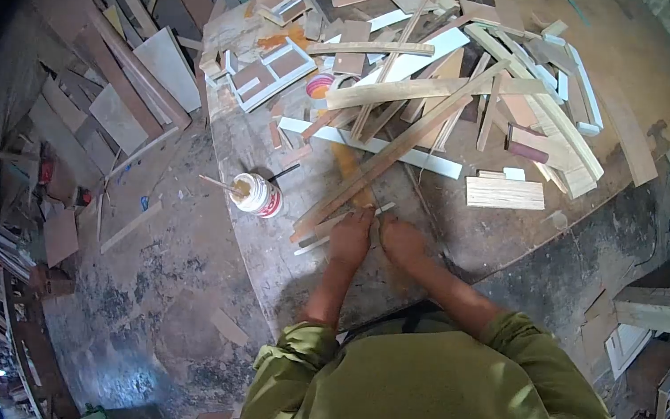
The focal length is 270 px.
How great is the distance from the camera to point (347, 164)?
627 mm

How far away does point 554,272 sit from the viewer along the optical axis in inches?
47.33

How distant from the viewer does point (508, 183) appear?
495mm

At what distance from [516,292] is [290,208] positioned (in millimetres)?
1360

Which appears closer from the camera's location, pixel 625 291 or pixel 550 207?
pixel 550 207

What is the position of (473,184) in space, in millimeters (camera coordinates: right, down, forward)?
(280, -54, 504)

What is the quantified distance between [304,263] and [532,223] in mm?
522

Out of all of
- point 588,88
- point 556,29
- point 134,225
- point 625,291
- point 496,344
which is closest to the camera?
point 496,344

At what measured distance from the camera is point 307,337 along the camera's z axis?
1.149 ft

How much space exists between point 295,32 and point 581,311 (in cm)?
213.7

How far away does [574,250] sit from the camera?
119.1 cm

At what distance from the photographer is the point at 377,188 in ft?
1.955

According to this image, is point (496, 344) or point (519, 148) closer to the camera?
point (496, 344)

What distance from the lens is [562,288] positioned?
3.874 ft

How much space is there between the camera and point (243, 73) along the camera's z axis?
74.7 centimetres

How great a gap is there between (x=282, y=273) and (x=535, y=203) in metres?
0.592

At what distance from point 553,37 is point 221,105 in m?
1.071

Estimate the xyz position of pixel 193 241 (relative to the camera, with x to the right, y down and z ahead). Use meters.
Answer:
(-0.983, 0.207, 1.694)

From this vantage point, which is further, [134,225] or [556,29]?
[134,225]

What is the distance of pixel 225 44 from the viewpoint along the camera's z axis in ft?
2.636

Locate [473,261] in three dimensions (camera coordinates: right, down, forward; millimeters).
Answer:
(273, 103, 485)

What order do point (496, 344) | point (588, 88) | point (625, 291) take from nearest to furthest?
point (496, 344)
point (588, 88)
point (625, 291)

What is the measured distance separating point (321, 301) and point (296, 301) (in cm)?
19.5
